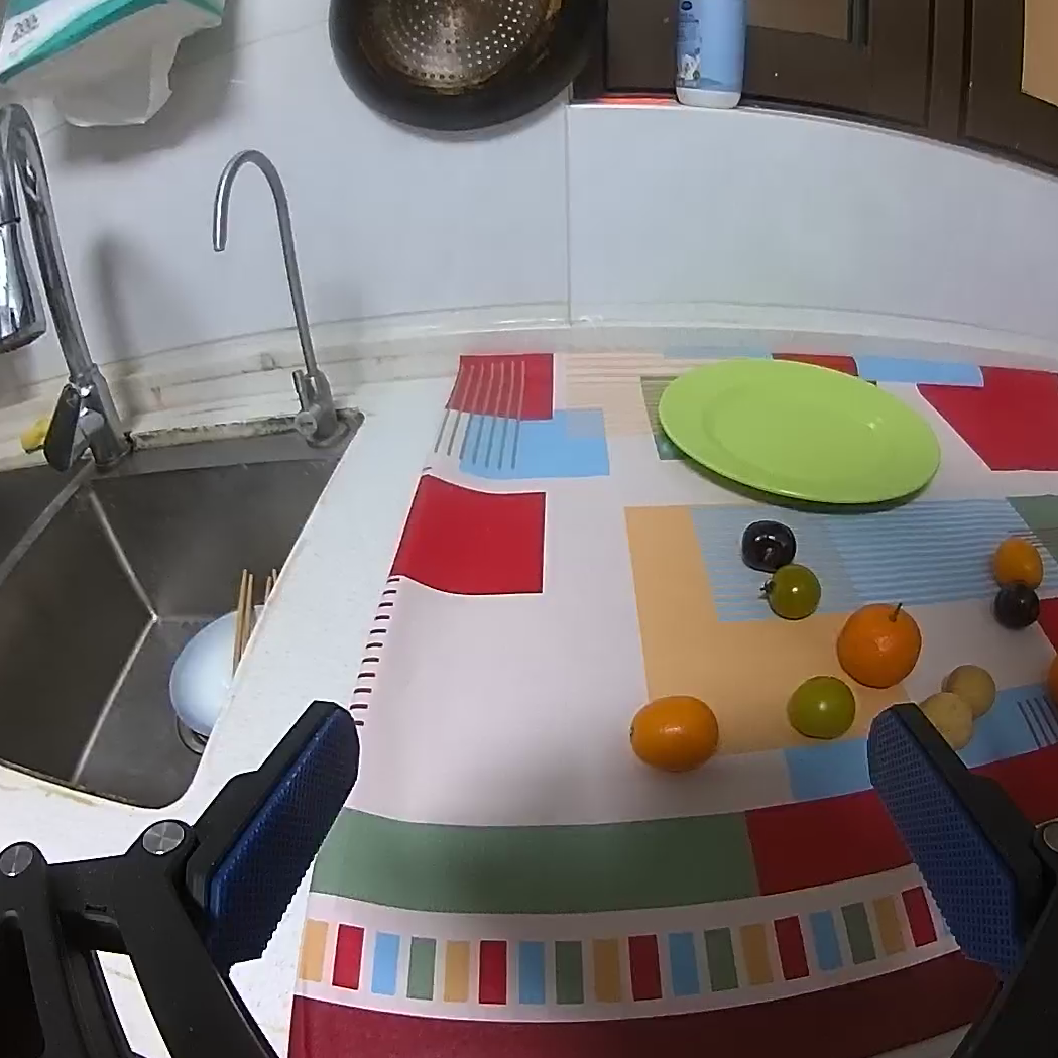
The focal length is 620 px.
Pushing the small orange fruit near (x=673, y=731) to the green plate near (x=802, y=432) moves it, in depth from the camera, farther
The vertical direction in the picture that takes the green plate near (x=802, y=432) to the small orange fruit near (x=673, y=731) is down.
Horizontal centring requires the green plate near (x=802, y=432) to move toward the left.
